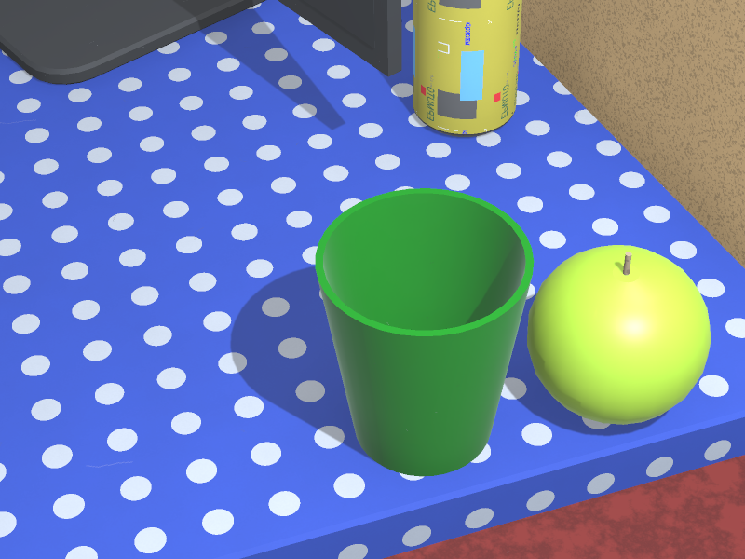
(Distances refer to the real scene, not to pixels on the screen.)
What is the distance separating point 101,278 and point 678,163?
276 millimetres

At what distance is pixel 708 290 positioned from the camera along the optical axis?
676 millimetres

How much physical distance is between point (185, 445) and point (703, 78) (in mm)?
279

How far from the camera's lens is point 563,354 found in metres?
0.58

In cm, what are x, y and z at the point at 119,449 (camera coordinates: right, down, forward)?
(-10.4, 7.0, 61.4)

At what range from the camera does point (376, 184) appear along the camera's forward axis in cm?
73.4

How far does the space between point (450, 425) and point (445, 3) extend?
226 millimetres

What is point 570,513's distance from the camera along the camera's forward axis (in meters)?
1.75

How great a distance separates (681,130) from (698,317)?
0.14 m

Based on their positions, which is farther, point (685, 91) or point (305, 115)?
point (305, 115)

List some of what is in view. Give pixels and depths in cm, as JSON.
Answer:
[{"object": "cup", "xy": [424, 286], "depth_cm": 61.1}]

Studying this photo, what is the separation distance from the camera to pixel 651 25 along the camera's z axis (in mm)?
693

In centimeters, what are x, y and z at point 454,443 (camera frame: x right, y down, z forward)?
(3.2, 6.4, 58.6)

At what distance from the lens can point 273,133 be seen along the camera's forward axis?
765mm

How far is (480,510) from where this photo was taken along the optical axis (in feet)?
1.99

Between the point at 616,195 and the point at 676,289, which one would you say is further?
the point at 616,195

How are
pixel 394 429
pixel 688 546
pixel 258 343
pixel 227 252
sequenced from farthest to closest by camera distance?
pixel 688 546
pixel 227 252
pixel 258 343
pixel 394 429

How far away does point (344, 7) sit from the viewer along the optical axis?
0.68 meters
